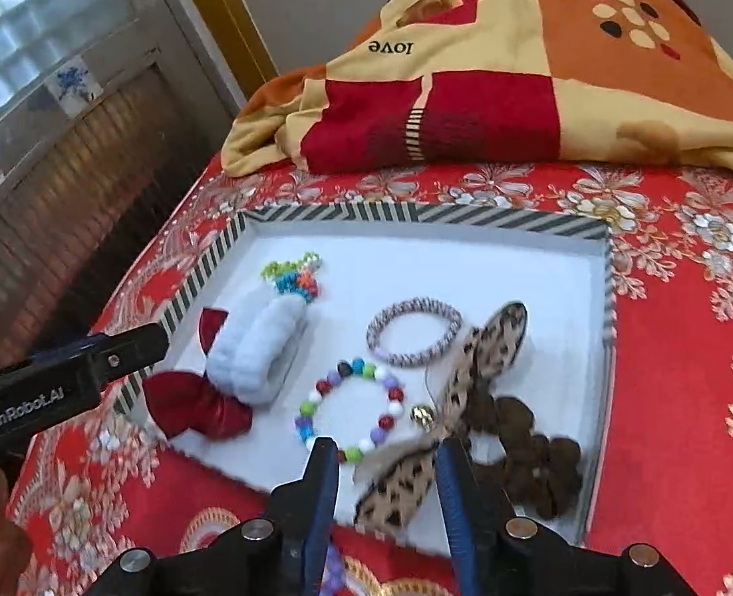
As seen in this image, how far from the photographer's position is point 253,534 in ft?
0.239

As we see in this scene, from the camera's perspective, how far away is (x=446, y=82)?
387 mm

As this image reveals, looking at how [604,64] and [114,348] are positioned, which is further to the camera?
[604,64]

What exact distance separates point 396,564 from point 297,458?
90 millimetres

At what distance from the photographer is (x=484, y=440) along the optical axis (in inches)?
8.00

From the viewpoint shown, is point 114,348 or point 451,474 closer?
point 451,474

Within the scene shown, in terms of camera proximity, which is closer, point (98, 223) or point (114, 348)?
point (114, 348)

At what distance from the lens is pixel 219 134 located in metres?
0.742

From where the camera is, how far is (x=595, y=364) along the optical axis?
213 millimetres

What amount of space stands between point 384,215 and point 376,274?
50 mm

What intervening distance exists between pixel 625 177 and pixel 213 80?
2.418ft

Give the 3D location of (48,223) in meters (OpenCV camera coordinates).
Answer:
(-0.458, -0.124, 0.456)

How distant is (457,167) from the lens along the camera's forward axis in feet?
1.269

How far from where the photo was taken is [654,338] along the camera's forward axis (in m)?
0.216

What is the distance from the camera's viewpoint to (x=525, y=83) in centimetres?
34.8

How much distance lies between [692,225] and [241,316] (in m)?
0.362

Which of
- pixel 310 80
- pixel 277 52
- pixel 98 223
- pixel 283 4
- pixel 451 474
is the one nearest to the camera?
pixel 451 474

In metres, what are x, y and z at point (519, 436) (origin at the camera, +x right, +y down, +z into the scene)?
(0.077, 0.068, 0.188)

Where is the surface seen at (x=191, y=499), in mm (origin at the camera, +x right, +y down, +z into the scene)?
(-124, 137, 242)

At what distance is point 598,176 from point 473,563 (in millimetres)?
363

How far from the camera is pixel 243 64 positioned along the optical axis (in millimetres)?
718

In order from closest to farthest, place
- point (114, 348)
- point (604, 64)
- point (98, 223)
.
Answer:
1. point (114, 348)
2. point (604, 64)
3. point (98, 223)

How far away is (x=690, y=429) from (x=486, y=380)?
5.12 inches
